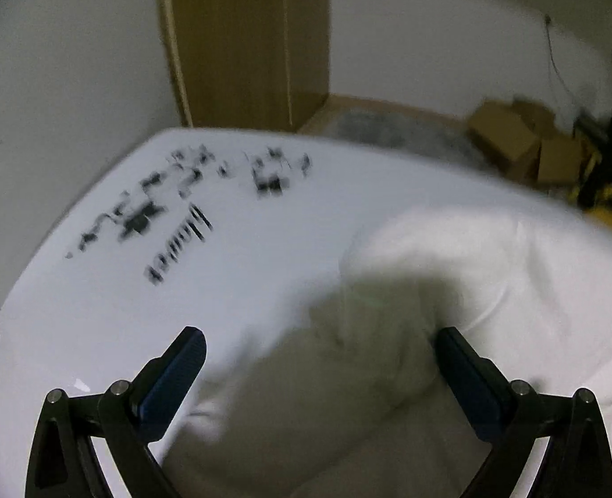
### Is the surface at (210, 282) nearer than 5.1 in to the camera or not?
[1] No
[2] Yes
1

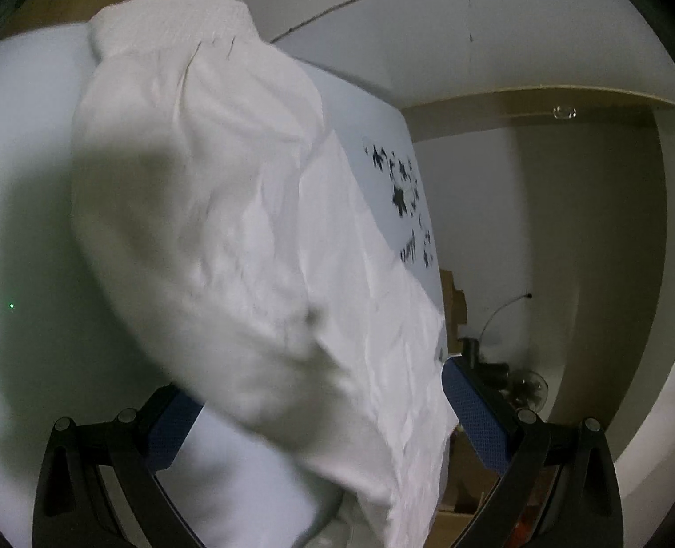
### Is the surface at (443, 210) nearer than 150 in to the camera or not?
[1] Yes
[2] No
1

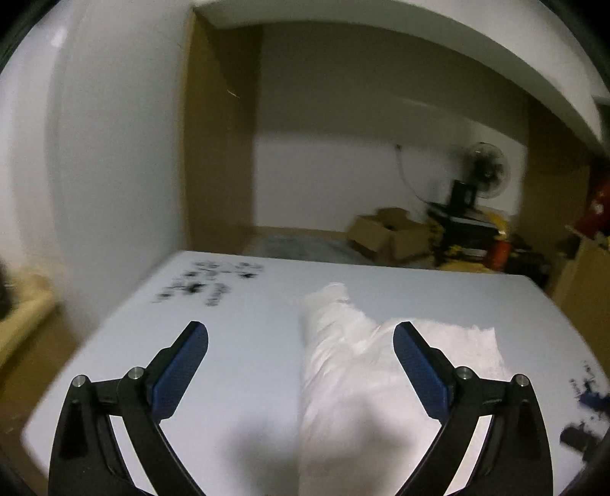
### Is the surface at (156, 127) nearer than 50 in to the camera or not?
[1] No
[2] Yes
2

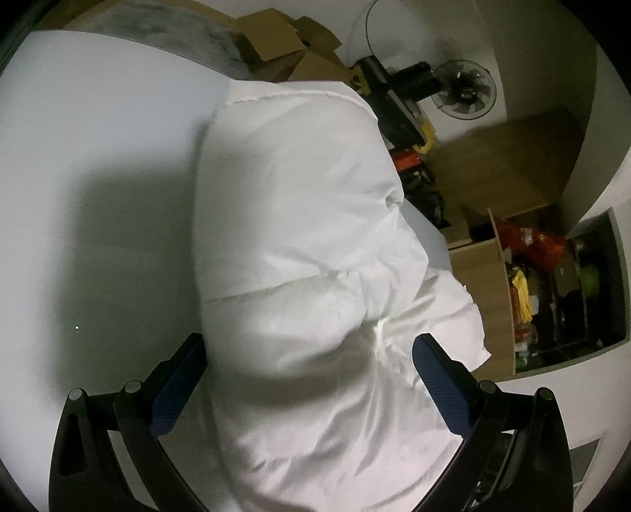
### Is the surface at (468, 121) nearer than 40 in to the camera or not?
[1] No
[2] Yes
1

